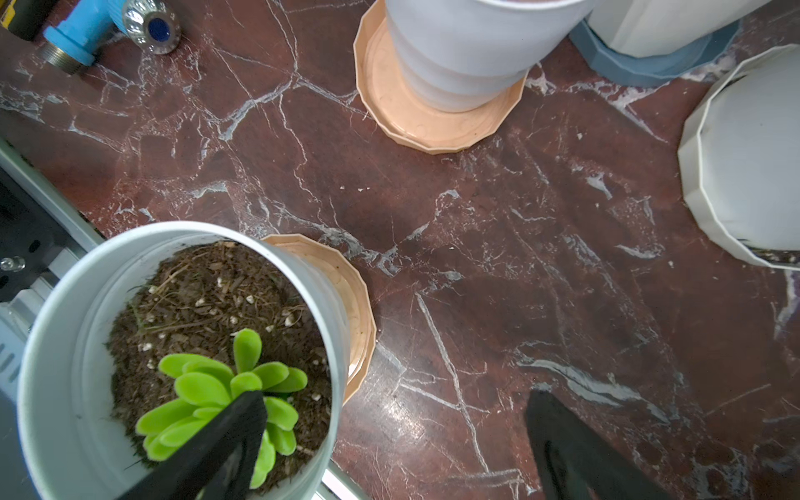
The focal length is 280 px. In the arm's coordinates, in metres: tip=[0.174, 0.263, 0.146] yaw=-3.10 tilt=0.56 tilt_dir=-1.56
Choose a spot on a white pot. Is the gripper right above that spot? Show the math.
White pot: at (81, 459)
Spot straight below the gripper: (391, 328)
Gap right in the image: about -0.135 m
Gap up in the image: about -0.035 m
Image right, in the arm's axes = (cos(yaw), sin(yaw)) = (cos(-3.10), sin(-3.10)) = (-0.999, -0.042)
Image up, in the arm's axes = (-sin(yaw), cos(yaw)) = (0.042, -0.999)
Move = gap right * image right + gap up * image up = -0.135 * (-0.999, -0.042) + (-0.035) * (0.042, -0.999) = (0.133, 0.041) m
Target = tip + move = (0.174, 0.263) + (0.133, 0.041) = (0.307, 0.304) m
Distance to move = sqrt(0.133^2 + 0.041^2) = 0.139 m
Lined up (within 0.02 m)? 0.139 >= 0.02, so no
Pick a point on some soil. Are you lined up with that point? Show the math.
Soil: at (218, 290)
Spot straight below the gripper: (391, 328)
Gap right in the image: about -0.092 m
Gap up in the image: about 0.032 m
Image right, in the arm's axes = (cos(yaw), sin(yaw)) = (cos(-3.10), sin(-3.10)) = (-0.999, -0.042)
Image up, in the arm's axes = (-sin(yaw), cos(yaw)) = (0.042, -0.999)
Move = gap right * image right + gap up * image up = -0.092 * (-0.999, -0.042) + 0.032 * (0.042, -0.999) = (0.093, -0.028) m
Target = tip + move = (0.174, 0.263) + (0.093, -0.028) = (0.267, 0.235) m
Distance to move = sqrt(0.093^2 + (-0.028)^2) = 0.097 m
Lined up (within 0.02 m)? 0.097 >= 0.02, so no
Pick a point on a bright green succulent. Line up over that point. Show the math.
Bright green succulent: at (209, 386)
Spot straight below the gripper: (391, 328)
Gap right in the image: about -0.075 m
Gap up in the image: about -0.002 m
Image right, in the arm's axes = (cos(yaw), sin(yaw)) = (cos(-3.10), sin(-3.10)) = (-0.999, -0.042)
Image up, in the arm's axes = (-sin(yaw), cos(yaw)) = (0.042, -0.999)
Move = gap right * image right + gap up * image up = -0.075 * (-0.999, -0.042) + (-0.002) * (0.042, -0.999) = (0.075, 0.005) m
Target = tip + move = (0.174, 0.263) + (0.075, 0.005) = (0.249, 0.268) m
Distance to move = sqrt(0.075^2 + 0.005^2) = 0.075 m
Lined up already (within 0.02 m)? 0.075 >= 0.02, so no
